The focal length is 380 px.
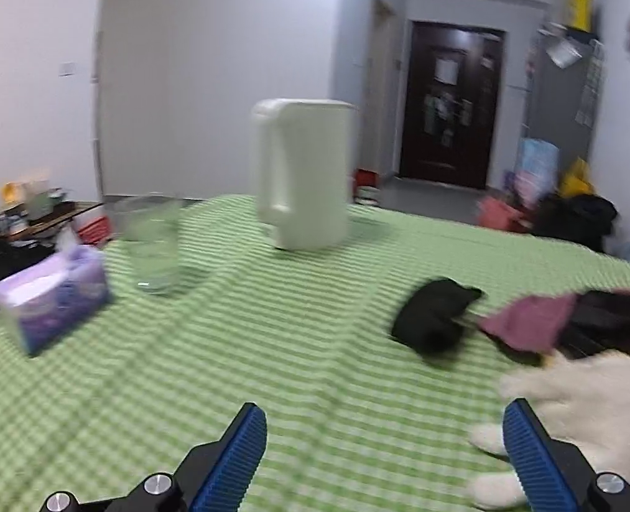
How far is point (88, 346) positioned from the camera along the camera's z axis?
1.089ft

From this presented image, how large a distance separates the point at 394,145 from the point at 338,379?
15.683 ft

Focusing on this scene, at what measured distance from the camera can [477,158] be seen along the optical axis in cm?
441.5

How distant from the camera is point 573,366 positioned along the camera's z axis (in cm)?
18.4

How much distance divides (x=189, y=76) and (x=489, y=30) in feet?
11.390

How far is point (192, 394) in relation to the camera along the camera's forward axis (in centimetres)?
27.8

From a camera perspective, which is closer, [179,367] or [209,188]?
[179,367]

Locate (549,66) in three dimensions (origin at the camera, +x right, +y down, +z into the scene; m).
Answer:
(1.724, -1.582, 2.327)

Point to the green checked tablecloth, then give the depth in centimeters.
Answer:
[325,374], 29.9 centimeters

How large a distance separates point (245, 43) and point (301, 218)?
9.380ft

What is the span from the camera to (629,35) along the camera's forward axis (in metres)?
1.510

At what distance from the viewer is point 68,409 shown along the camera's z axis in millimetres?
252

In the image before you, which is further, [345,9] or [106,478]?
[345,9]

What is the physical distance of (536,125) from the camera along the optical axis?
8.366 ft

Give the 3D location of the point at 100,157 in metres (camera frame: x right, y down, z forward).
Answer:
(-2.399, -1.146, 3.663)

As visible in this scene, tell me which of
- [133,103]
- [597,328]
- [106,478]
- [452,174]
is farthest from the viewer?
[452,174]

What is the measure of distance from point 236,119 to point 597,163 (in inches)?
111.73

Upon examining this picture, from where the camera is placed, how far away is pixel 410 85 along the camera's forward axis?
4.426 metres
